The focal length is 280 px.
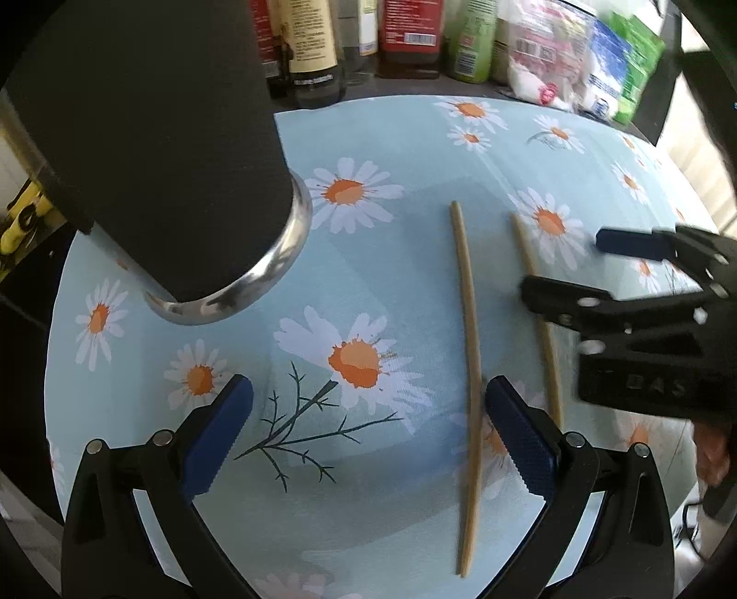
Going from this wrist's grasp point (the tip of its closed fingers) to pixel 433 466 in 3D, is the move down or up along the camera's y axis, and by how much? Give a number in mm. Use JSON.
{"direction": "down", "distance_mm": 34}

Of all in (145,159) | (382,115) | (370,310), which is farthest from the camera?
(382,115)

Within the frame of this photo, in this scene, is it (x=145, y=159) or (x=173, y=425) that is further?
(x=173, y=425)

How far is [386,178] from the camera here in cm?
16.4

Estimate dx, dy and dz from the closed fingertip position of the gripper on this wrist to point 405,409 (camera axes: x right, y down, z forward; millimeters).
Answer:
(16, 11, -20)

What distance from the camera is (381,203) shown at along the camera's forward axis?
0.15m

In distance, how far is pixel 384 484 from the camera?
9.7 centimetres

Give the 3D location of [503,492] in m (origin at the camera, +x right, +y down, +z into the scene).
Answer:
(0.060, 0.085, 0.093)

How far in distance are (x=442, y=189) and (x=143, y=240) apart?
15.9 cm

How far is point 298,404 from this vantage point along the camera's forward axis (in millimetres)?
111

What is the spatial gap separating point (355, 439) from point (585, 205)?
224mm

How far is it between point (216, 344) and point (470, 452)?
125 mm

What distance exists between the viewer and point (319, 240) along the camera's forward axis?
5.69 inches

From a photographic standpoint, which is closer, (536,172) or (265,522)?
(265,522)

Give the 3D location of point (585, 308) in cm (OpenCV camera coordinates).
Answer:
(7.9, 0.3, 8.1)

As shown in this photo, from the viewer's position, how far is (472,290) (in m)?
0.13

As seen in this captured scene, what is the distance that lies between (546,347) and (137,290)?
23.4 centimetres

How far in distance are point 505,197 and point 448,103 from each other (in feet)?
0.42

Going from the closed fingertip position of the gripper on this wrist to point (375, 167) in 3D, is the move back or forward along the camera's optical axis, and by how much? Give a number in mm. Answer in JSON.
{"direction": "forward", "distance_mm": 38}

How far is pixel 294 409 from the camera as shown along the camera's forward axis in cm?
11.0

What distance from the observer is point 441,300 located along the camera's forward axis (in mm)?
131

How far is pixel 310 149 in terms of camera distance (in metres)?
0.18

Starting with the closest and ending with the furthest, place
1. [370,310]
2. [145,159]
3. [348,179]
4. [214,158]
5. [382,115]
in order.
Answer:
[145,159] < [214,158] < [370,310] < [348,179] < [382,115]

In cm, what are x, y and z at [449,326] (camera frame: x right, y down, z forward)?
(3.7, 1.2, 12.5)

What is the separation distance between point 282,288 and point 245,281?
1.9cm

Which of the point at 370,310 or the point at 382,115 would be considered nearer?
the point at 370,310

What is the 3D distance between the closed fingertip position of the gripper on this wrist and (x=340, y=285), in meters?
0.04
